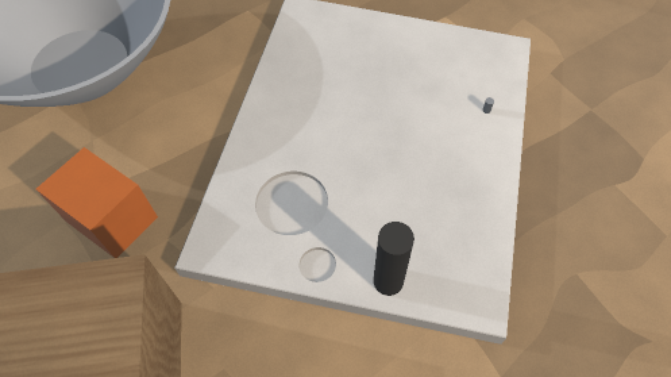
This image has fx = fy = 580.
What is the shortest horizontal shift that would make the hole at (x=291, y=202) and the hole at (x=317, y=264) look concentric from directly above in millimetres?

35 mm

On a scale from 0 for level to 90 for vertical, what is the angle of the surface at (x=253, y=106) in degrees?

0 degrees

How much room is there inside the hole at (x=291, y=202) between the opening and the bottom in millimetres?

3 mm

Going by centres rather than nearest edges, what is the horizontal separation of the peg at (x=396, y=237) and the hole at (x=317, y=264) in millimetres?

34 mm

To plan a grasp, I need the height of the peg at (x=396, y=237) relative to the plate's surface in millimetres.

48 mm

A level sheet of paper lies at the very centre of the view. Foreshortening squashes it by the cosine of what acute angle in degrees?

29 degrees

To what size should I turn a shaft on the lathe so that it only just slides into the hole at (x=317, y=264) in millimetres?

17 mm

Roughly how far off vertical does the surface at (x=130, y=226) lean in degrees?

0 degrees

